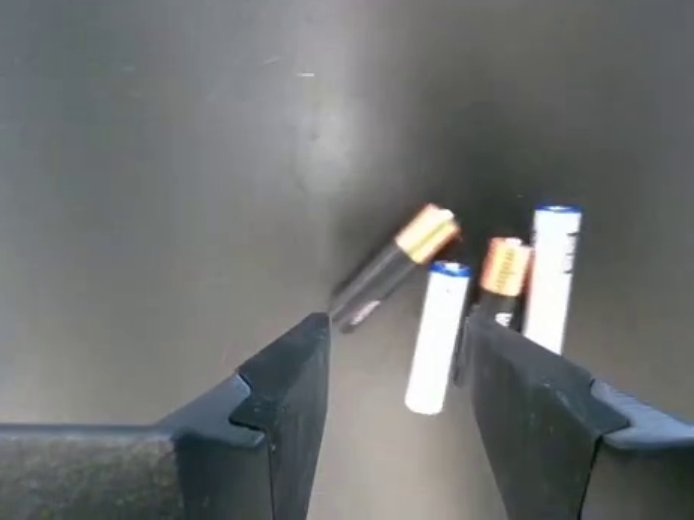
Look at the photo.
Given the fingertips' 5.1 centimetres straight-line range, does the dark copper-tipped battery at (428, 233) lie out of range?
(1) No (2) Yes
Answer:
(1) No
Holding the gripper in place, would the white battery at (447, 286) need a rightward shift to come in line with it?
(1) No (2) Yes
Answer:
(1) No
